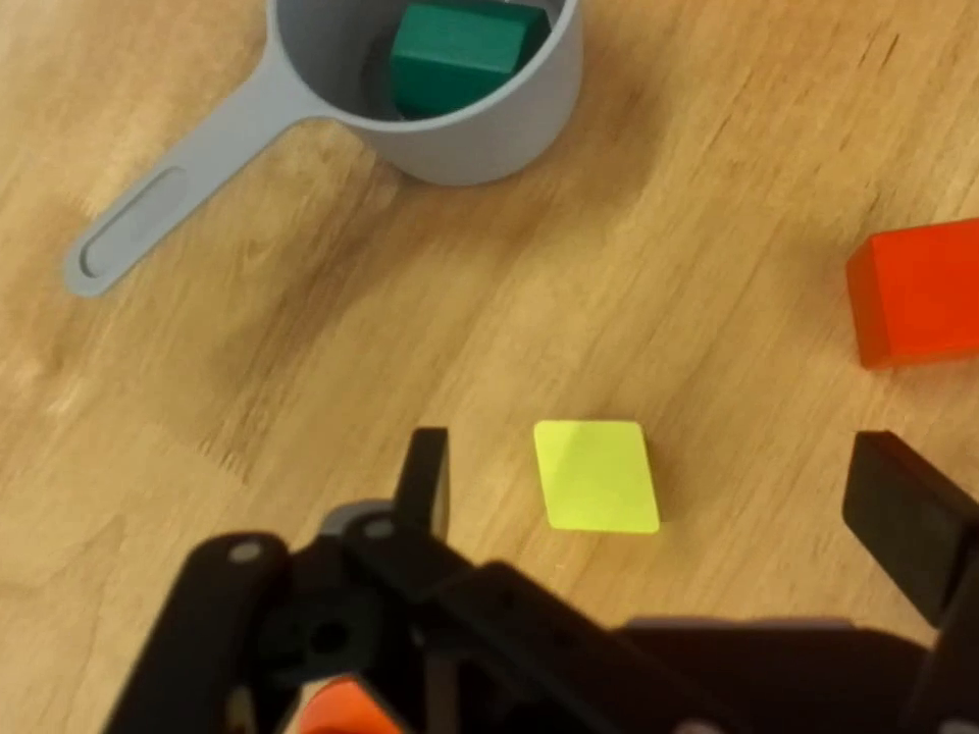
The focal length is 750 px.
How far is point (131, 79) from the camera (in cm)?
28.1
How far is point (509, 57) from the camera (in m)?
0.205
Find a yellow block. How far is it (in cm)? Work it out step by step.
Pixel: (598, 485)
Opposite edges: (540, 477), (651, 477)
Span in the image = 651 - 540 = 111 px
Real span ≈ 2.8 cm
Depth = focal length · real span / span in the image = 750 · 2.8 / 111 = 18.9 cm
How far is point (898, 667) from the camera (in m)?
0.089
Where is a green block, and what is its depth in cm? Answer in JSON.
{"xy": [466, 44], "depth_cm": 20.8}
